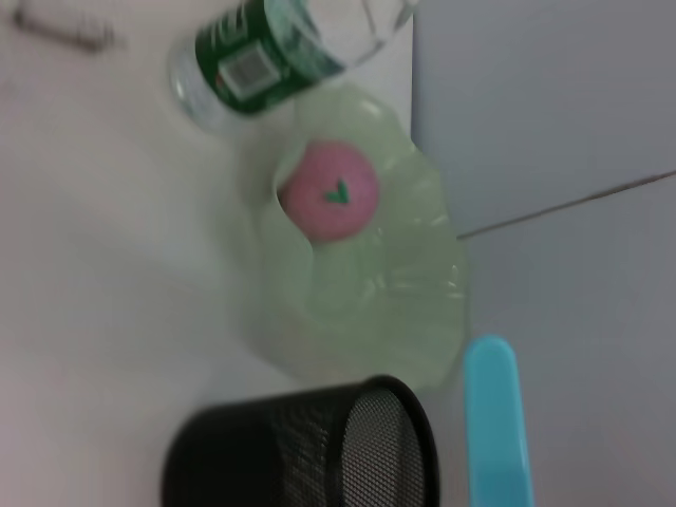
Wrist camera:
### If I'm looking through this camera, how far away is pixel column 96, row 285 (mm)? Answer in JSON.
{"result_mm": 297}

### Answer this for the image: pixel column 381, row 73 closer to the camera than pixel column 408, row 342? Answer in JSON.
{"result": false}

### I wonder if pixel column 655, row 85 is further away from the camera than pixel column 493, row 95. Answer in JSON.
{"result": false}

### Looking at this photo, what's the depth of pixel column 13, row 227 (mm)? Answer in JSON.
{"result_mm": 272}

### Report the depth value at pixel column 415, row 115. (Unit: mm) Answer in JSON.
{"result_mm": 651}

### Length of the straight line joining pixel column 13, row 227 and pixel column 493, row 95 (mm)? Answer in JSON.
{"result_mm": 449}

